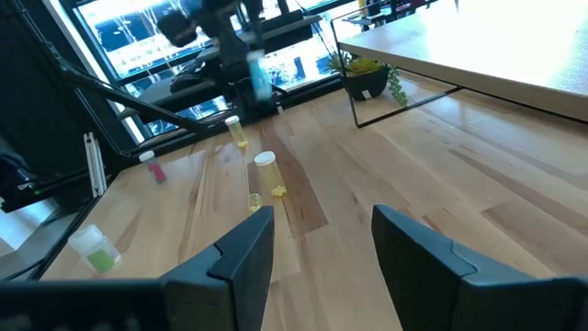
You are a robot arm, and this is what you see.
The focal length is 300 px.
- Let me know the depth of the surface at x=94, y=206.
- About 58.1 cm
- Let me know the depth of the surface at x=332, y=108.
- About 64.5 cm
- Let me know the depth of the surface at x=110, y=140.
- About 68.9 cm
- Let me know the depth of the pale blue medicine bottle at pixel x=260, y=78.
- About 68.0 cm
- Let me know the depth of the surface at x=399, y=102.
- About 56.2 cm
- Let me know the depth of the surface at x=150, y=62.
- About 213.7 cm
